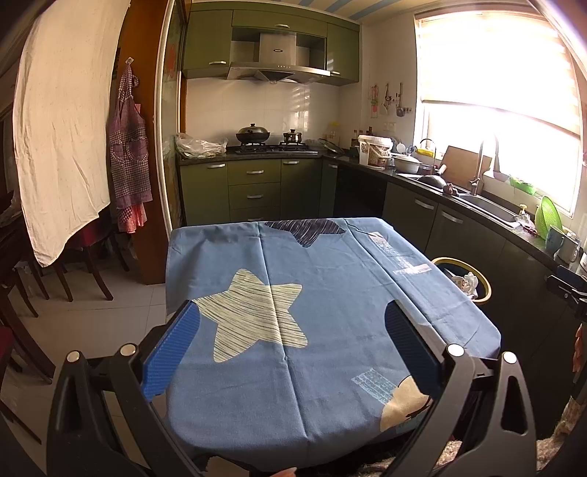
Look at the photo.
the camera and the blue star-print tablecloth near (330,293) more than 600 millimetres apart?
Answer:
nope
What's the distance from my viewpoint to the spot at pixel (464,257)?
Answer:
802 millimetres
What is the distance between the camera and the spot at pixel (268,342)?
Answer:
312 millimetres
